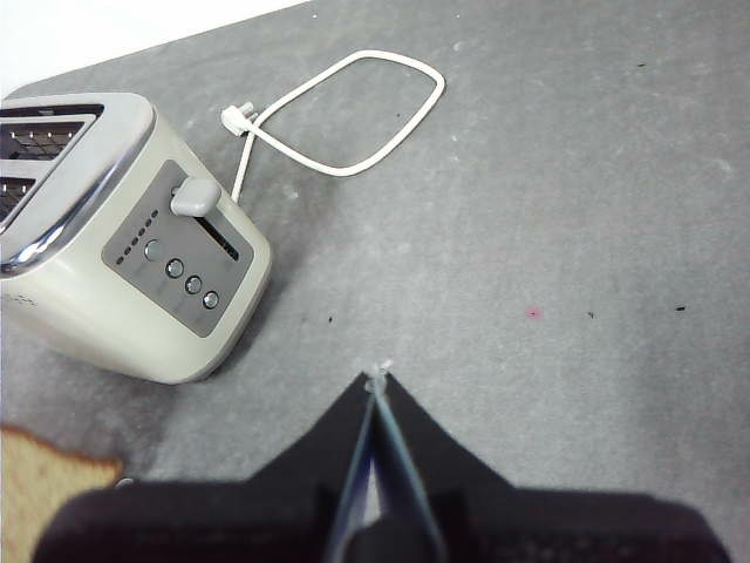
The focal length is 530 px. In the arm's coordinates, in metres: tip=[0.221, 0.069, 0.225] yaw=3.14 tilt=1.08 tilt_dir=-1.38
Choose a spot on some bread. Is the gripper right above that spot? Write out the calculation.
Bread: pixel (48, 499)
Going straight down, the gripper lands at: (512, 557)
Gap right in the image ~ -0.329 m
Gap up in the image ~ 0.052 m
Image right, in the arm's axes = (cos(yaw), sin(yaw)) = (cos(3.14), sin(3.14)) = (-1.000, 0.002)
Image up, in the arm's axes = (-sin(yaw), cos(yaw)) = (-0.002, -1.000)
Move = gap right * image right + gap up * image up = -0.329 * (-1.000, 0.002) + 0.052 * (-0.002, -1.000) = (0.329, -0.053) m
Goal = tip + move = (0.221, 0.069) + (0.329, -0.053) = (0.550, 0.016) m
Length of the move = sqrt(0.329**2 + (-0.053)**2) = 0.333 m
Lined up (within 0.02 m)? 0.333 >= 0.02, so no
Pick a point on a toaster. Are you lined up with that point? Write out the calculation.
Toaster: pixel (130, 235)
Going straight down, the gripper lands at: (512, 557)
Gap right in the image ~ -0.188 m
Gap up in the image ~ 0.164 m
Image right, in the arm's axes = (cos(yaw), sin(yaw)) = (cos(3.14), sin(3.14)) = (-1.000, 0.002)
Image up, in the arm's axes = (-sin(yaw), cos(yaw)) = (-0.002, -1.000)
Move = gap right * image right + gap up * image up = -0.188 * (-1.000, 0.002) + 0.164 * (-0.002, -1.000) = (0.188, -0.164) m
Goal = tip + move = (0.221, 0.069) + (0.188, -0.164) = (0.409, -0.095) m
Length of the move = sqrt(0.188**2 + (-0.164)**2) = 0.249 m
Lined up (within 0.02 m)? 0.249 >= 0.02, so no
